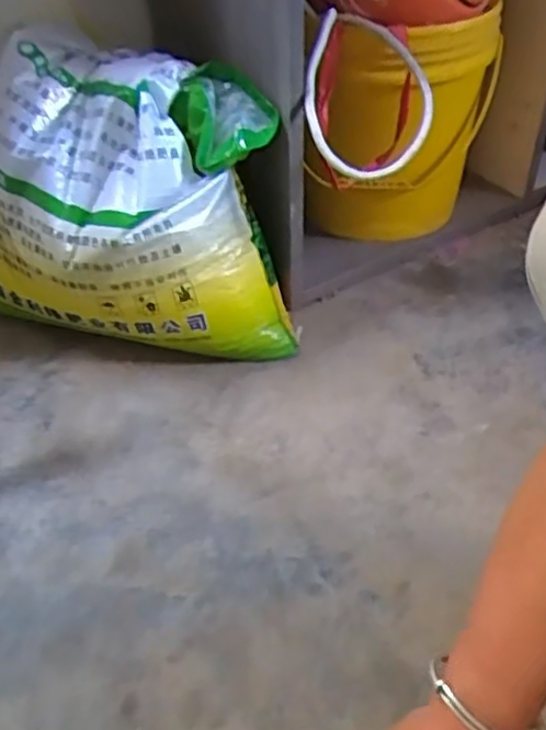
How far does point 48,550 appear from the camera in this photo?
638mm

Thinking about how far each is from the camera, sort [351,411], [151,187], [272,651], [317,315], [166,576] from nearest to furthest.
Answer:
[272,651], [166,576], [151,187], [351,411], [317,315]

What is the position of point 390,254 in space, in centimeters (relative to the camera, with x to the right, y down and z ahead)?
(15.3, -14.3, 93.8)

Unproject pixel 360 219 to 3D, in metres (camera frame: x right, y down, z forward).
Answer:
(0.112, -0.187, 0.933)

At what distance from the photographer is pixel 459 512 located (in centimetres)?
65.2

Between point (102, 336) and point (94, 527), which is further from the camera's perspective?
point (102, 336)

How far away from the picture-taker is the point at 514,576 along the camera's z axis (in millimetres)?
330

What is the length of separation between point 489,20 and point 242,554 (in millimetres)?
639

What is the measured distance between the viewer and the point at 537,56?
90.0 cm

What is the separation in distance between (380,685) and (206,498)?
23.4 cm

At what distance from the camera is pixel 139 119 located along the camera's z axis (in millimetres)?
684

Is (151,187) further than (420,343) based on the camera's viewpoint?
No

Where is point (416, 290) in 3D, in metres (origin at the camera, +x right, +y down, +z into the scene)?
(0.178, -0.092, 0.895)

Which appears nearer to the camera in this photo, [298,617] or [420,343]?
[298,617]

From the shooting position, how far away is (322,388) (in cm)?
78.3

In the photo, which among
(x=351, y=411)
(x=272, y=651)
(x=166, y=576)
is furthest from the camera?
(x=351, y=411)

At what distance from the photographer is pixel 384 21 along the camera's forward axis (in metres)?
0.776

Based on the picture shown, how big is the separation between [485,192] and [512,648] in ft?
2.691

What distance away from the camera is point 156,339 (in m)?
0.789

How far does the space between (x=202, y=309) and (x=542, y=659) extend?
0.514 meters

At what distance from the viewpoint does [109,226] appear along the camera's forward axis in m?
0.687

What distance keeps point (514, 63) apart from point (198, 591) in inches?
28.51

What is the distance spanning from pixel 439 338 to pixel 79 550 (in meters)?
0.460
